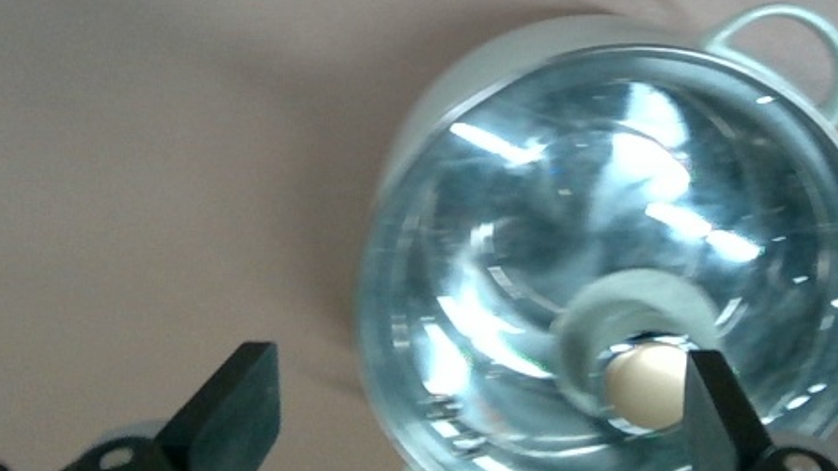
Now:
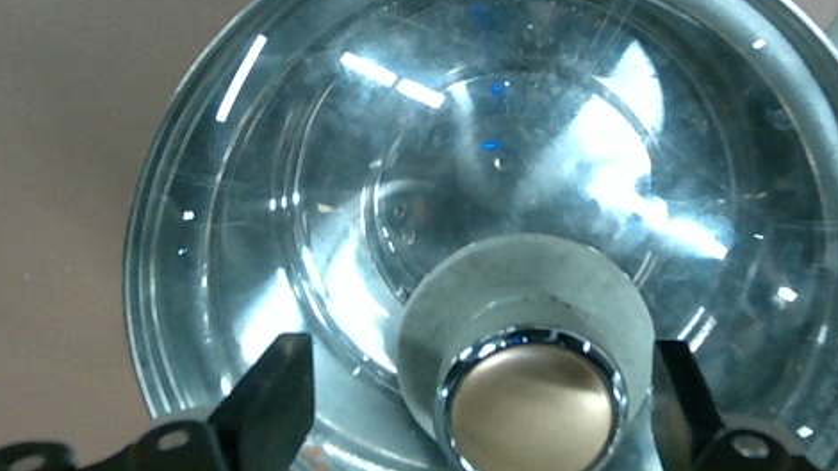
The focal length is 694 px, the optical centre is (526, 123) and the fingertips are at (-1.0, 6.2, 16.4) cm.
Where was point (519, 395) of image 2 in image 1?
[646, 374]
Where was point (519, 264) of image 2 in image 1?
[632, 291]
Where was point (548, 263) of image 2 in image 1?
[650, 288]
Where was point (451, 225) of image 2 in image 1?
[545, 248]
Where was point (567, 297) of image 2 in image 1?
[664, 309]
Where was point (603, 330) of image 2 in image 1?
[688, 328]
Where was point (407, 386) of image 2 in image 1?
[564, 374]
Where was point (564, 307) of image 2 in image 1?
[663, 316]
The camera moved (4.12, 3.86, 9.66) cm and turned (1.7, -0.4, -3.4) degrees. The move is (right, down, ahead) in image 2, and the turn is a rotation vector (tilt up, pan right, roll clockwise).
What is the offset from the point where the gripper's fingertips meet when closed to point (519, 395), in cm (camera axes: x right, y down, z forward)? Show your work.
Match in image 1: (646, 374)
Lens distortion: small
Corrected for the turn = (646, 374) rotated by (-1.7, 0.4, 3.4) degrees = (636, 405)
Disparity in x = 636 - 519 = 117 px
Pixels from centre = 636 - 526 = 110 px
Depth = (focal length * move right - pixels from centre * move ahead) / disparity = (694 * 4.12 - 110 * 9.66) / 117 = (2859.28 - 1062.6) / 117 = 1796.68 / 117 = 15.4 cm
Right of the camera = (x - centre x) * depth / focal length = (519 - 526) * 15.4 / 694 = -0.2 cm
Down from the camera = (y - centre y) * depth / focal length = (395 - 123) * 15.4 / 694 = 6.0 cm
From the fingertips = (right, down, depth) - fingertips = (-0.2, 6.0, 15.4) - (-1.0, 6.2, 16.4) = (0.8, -0.2, -1.0) cm
Between the fingers? yes
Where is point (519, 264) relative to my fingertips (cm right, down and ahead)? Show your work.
Match in image 1: (632, 291)
Lens distortion: small
Corrected for the turn = (632, 291) rotated by (-1.7, 0.4, 3.4) degrees = (627, 319)
Disparity in x = 627 - 519 = 108 px
Pixels from centre = 627 - 526 = 101 px
Depth = (focal length * move right - pixels from centre * move ahead) / disparity = (694 * 4.12 - 101 * 9.66) / 108 = (2859.28 - 975.66) / 108 = 1883.62 / 108 = 17.4 cm
Right of the camera = (x - centre x) * depth / focal length = (519 - 526) * 17.4 / 694 = -0.2 cm
Down from the camera = (y - centre y) * depth / focal length = (264 - 123) * 17.4 / 694 = 3.5 cm
From the fingertips = (right, down, depth) - fingertips = (-0.2, 3.5, 17.4) - (-1.0, 6.2, 16.4) = (0.8, -2.7, 1.0) cm
Between the fingers? no
